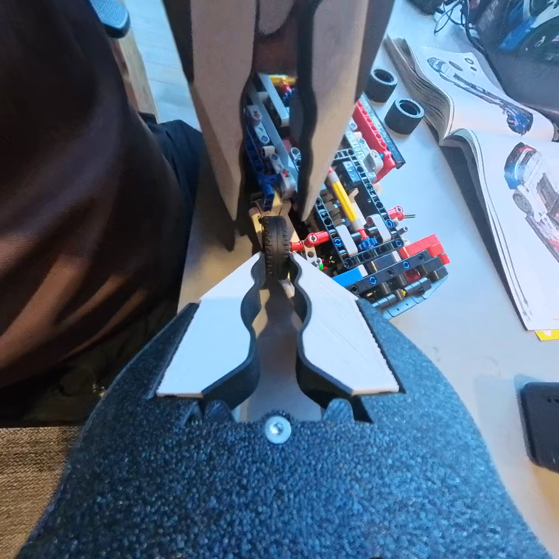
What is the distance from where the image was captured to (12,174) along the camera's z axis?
0.119 meters

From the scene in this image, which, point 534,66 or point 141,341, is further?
point 534,66

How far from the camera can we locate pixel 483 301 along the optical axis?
0.228m

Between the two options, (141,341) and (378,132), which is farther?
(141,341)

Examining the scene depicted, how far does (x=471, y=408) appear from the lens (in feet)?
0.601

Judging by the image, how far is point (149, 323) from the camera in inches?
10.00

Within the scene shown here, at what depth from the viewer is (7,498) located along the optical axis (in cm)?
57.6

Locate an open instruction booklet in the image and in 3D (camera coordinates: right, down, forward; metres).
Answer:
(514, 151), at (0.288, -0.157, 0.288)

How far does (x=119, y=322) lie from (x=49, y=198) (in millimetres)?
122

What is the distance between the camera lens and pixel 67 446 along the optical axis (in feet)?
2.070

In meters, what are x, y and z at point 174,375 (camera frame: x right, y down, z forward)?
(-0.030, 0.027, 0.067)

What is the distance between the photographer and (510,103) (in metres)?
0.360

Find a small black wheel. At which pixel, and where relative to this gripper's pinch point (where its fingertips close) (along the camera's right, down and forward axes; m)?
[273,248], offset (-0.003, -0.004, -0.015)

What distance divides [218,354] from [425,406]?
0.192 feet

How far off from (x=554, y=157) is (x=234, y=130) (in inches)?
16.96

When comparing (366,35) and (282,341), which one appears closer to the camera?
(366,35)

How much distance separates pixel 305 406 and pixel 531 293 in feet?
0.858

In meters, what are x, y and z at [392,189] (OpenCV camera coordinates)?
(0.129, -0.103, 0.268)

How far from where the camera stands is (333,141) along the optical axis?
0.404 feet
